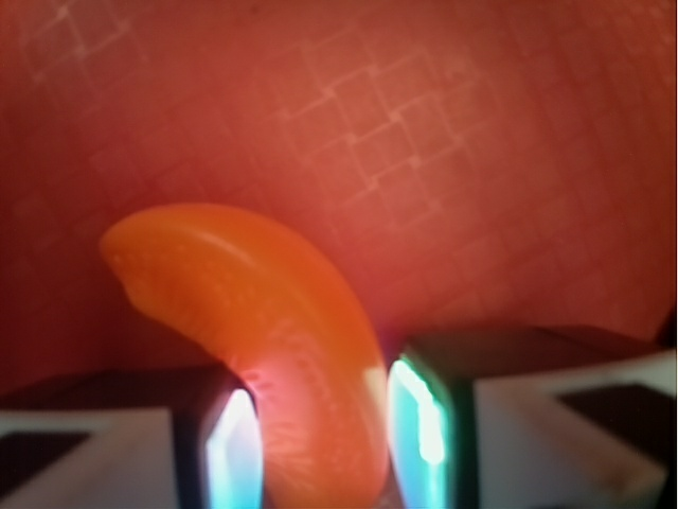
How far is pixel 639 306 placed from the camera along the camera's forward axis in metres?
0.07

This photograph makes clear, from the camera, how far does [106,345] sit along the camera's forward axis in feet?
0.20

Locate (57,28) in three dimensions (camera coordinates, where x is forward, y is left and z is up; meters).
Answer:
(0.053, 0.045, 0.039)

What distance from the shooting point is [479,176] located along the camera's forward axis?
62mm

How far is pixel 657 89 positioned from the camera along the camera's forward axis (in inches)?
2.48

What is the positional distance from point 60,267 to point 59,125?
0.02 metres

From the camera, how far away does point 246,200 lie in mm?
60

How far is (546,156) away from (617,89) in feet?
0.07

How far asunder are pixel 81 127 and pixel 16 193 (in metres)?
0.02

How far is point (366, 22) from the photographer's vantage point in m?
0.06

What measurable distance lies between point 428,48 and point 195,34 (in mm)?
40

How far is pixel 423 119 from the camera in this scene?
6.0 cm

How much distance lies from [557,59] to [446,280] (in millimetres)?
46

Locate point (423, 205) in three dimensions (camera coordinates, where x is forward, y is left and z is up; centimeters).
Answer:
(6.2, -1.8, 1.0)

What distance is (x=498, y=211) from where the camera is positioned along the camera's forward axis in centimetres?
6.3

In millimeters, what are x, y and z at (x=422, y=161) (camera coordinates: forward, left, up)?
(61, -18, 17)

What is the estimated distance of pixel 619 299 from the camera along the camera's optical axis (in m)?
0.07
